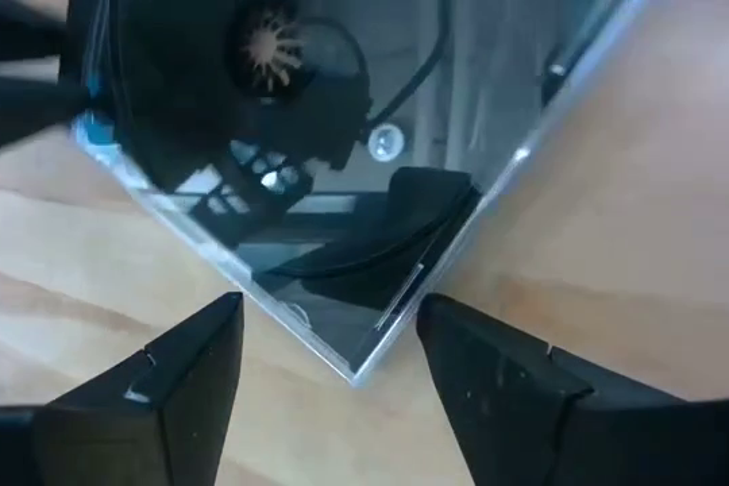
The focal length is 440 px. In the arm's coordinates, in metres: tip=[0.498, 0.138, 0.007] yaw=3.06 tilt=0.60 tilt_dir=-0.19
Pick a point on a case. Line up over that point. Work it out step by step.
Case: pixel (361, 367)
Going straight down, the gripper lands at: (358, 307)
Error right in the picture ≈ 0.002 m
Error up in the picture ≈ -0.019 m
Picture right, in the arm's axes = (cos(yaw), sin(yaw)) = (cos(3.06), sin(3.06)) = (-0.997, 0.082)
Picture up, in the arm's axes = (-sin(yaw), cos(yaw)) = (-0.082, -0.997)
Move = error right × picture right + error up × picture up = 0.002 × (-0.997, 0.082) + (-0.019) × (-0.082, -0.997) = (0.000, 0.019) m
Goal = tip + move = (0.498, 0.138) + (0.000, 0.019) = (0.498, 0.157) m
Length of the move = √(0.000² + 0.019²) = 0.019 m
Already lined up (within 0.02 m)? 0.019 < 0.02, so yes
